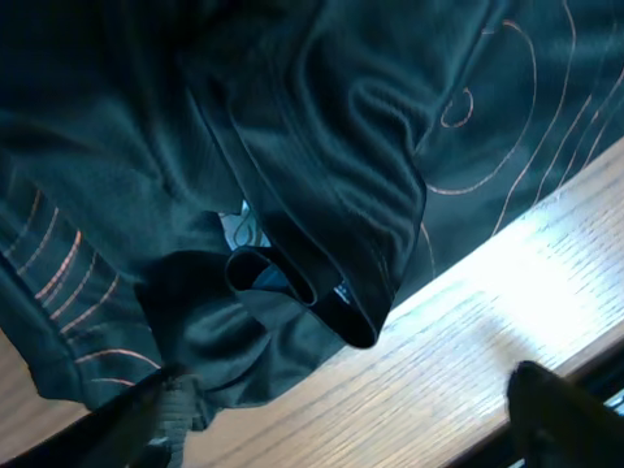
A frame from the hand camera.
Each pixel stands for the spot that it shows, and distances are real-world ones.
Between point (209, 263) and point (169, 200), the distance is 2.9 cm.
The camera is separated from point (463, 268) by 19.4 cm.
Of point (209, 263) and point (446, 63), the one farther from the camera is point (209, 263).
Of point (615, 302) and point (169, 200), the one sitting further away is point (615, 302).
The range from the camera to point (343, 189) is 14.3 cm.
